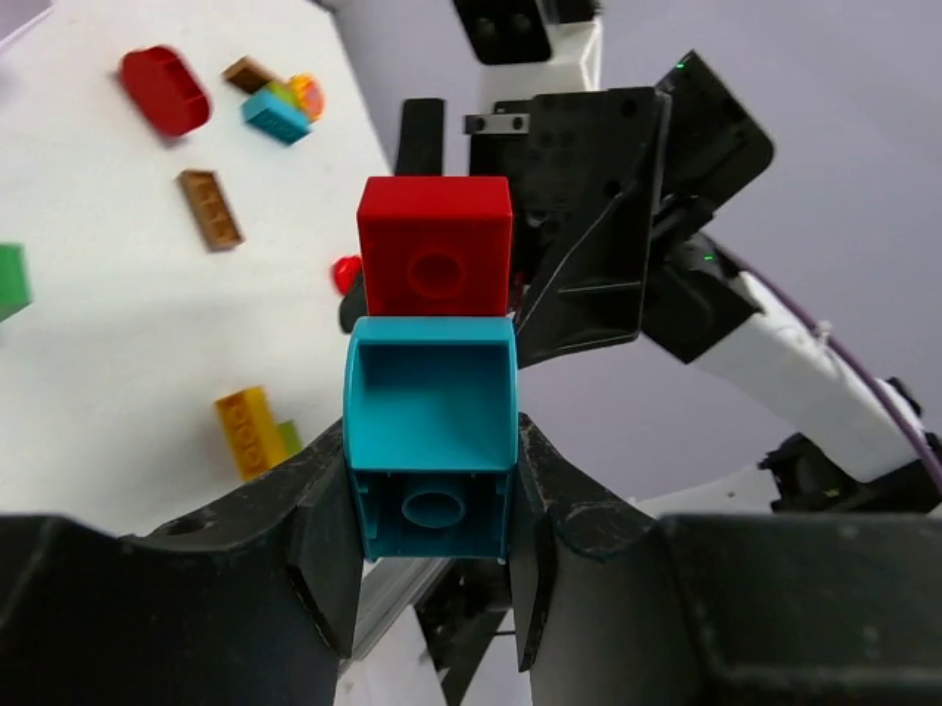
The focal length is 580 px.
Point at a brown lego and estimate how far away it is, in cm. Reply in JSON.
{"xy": [200, 187], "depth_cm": 46.3}
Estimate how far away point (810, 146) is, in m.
0.687
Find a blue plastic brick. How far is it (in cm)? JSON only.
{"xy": [430, 386], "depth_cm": 12.5}
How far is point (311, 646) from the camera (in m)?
0.088
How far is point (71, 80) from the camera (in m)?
0.399
